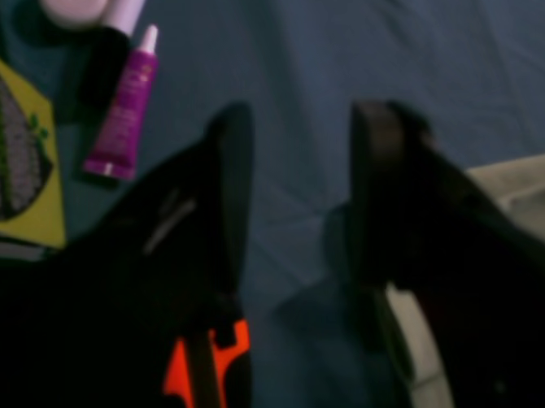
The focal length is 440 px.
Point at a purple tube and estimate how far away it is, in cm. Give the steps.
Position in the image: (114, 154)
Edges: (107, 175), (134, 51)
Span in the image = sqrt((134 - 107)**2 + (175 - 51)**2) = 127 px
True span ~ 6.7 cm
Depth = focal length * true span / span in the image = 440 * 6.7 / 127 = 23.2 cm
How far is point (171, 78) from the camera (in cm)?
25.2
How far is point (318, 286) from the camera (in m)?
0.23
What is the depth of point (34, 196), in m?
0.20
